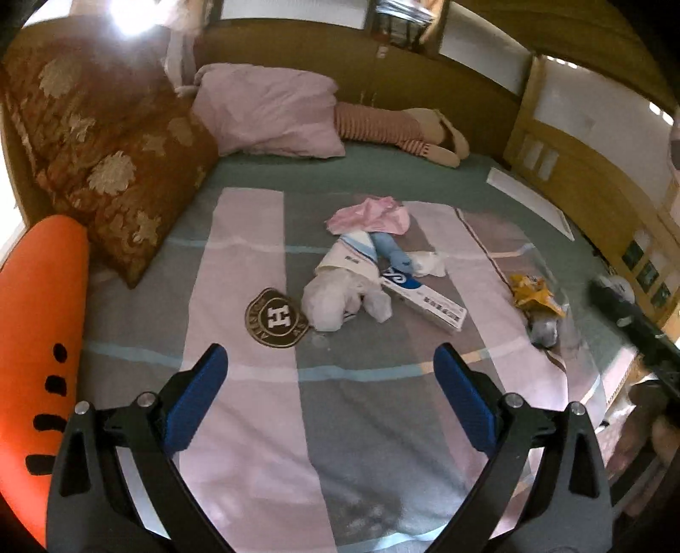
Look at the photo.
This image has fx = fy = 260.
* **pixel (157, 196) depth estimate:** 12 in
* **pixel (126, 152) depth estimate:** 10 in
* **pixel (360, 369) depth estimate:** 11 in
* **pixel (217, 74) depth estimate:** 23 in
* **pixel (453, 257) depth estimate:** 18 in
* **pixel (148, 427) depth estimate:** 2 in
